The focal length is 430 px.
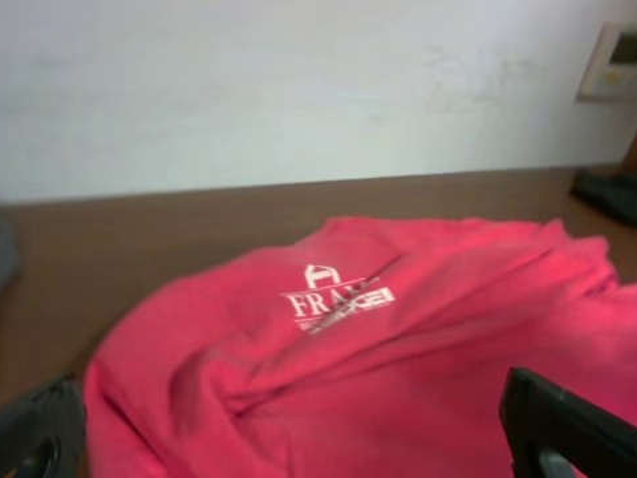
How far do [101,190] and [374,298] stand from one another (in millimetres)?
400

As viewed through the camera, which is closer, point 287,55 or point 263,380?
point 263,380

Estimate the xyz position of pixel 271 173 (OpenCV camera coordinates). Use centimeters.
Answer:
(-7.2, -9.9, 65.1)

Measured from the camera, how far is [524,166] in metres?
0.849

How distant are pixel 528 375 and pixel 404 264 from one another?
1.162ft

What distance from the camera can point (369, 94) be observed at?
654 mm

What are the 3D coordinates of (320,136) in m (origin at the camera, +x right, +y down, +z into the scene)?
(0.002, -0.155, 0.654)

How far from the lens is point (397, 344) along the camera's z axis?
0.358 meters

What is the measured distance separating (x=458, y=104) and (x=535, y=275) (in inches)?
15.19

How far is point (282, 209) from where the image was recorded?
1.934 feet

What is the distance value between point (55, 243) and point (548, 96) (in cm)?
81.8

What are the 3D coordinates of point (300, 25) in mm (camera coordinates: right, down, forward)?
(-24, -281, 567)

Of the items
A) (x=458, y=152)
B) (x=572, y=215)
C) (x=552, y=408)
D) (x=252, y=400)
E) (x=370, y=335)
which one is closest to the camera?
(x=552, y=408)

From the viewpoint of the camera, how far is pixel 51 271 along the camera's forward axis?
0.413m

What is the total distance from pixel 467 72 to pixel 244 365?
1.996 ft

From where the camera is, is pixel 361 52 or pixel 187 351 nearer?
pixel 187 351

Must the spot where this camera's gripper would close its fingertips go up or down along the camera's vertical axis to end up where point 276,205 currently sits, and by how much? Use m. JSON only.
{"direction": "up", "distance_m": 0.081}

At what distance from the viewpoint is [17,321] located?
1.139ft

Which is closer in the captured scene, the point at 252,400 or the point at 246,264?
the point at 252,400

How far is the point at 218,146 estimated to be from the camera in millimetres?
600

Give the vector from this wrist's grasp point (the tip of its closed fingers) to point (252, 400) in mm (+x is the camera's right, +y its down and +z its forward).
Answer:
(-40, 78, 201)

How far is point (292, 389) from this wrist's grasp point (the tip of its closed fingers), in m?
0.228

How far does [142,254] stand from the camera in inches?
17.95

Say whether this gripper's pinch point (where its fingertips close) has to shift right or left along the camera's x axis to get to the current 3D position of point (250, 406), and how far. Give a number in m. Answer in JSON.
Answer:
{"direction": "left", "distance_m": 0.041}

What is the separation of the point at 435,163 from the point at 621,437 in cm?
73.3

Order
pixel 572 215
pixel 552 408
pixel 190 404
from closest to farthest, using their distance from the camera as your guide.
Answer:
pixel 552 408
pixel 190 404
pixel 572 215

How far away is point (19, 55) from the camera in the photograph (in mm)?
460
